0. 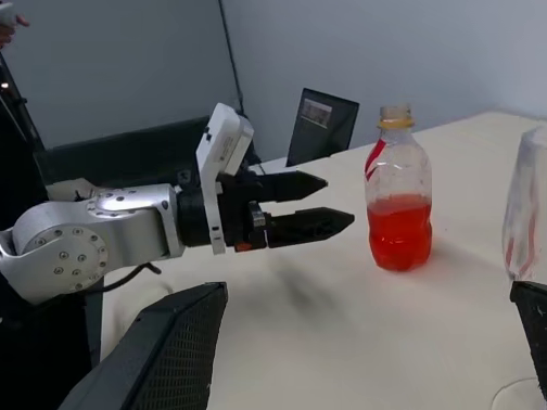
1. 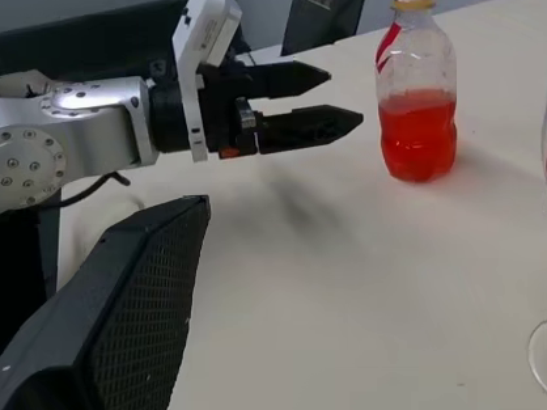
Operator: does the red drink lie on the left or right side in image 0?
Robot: right
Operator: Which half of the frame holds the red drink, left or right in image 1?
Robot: right
